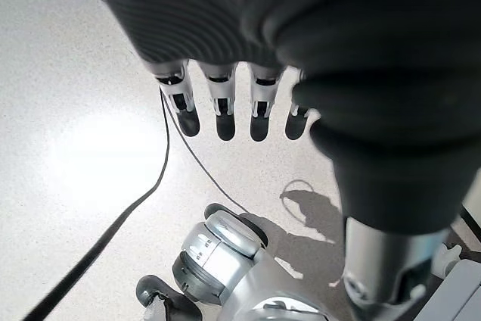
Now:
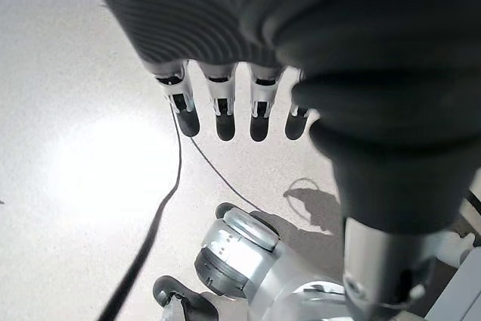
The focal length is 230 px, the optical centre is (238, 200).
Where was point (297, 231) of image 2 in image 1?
[286, 235]
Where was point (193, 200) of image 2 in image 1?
[182, 199]
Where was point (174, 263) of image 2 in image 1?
[159, 263]
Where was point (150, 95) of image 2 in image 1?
[142, 91]
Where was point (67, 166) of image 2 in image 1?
[53, 159]
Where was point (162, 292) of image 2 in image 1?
[145, 292]
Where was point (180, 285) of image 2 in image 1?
[164, 285]
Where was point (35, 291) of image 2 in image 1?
[15, 286]
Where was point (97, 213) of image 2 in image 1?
[82, 208]
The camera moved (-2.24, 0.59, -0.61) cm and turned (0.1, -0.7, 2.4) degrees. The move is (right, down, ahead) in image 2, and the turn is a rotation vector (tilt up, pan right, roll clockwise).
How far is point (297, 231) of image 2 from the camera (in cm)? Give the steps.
Same point in image 1: (286, 235)
Lens distortion: small
With the camera's turn undone = (286, 235) rotated by (-0.1, 0.7, -2.4) degrees = (290, 233)
Disparity in x = 290 − 297 = -7 px, too small to triangulate
Depth by eye ≈ 69.9 cm
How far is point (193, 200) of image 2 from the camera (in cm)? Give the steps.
Same point in image 1: (182, 199)
Lens distortion: small
With the camera's turn undone = (182, 199) rotated by (-0.1, 0.7, -2.4) degrees = (185, 202)
Disparity in x = 185 − 193 = -8 px, too small to triangulate
Depth by eye ≈ 61.3 cm
